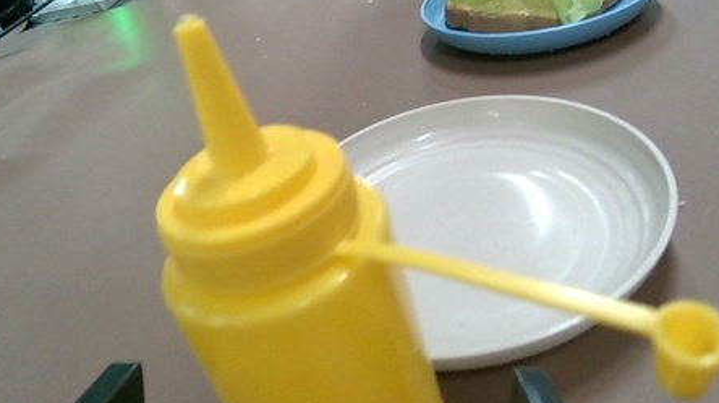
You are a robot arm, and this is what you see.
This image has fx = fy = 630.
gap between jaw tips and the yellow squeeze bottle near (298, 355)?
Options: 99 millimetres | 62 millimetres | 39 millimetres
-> 62 millimetres
